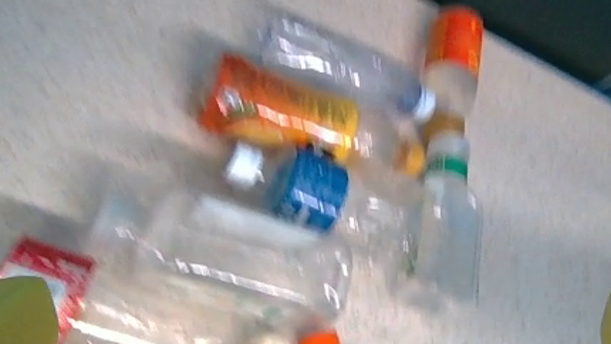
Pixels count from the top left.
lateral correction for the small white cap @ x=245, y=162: left
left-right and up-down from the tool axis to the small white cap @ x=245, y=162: left 6.2 cm and down 15.2 cm
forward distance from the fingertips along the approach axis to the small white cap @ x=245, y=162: 27.9 cm
